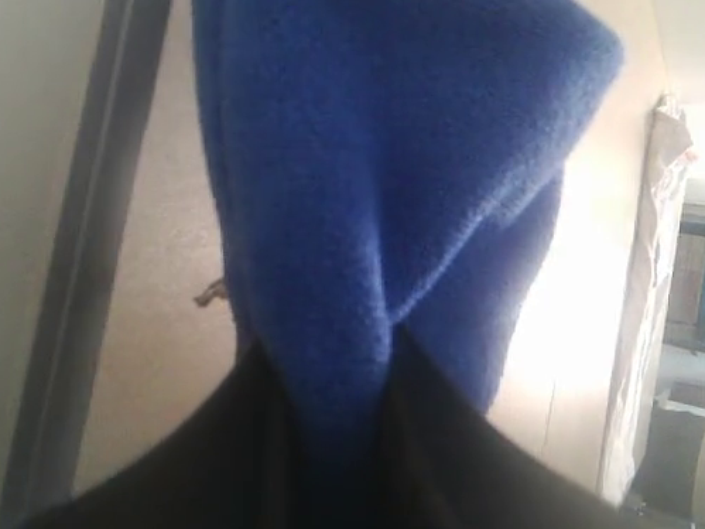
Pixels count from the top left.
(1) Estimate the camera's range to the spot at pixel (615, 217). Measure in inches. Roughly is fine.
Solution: I'd say 28 in.
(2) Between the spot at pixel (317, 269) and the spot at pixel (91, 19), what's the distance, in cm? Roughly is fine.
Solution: 7 cm
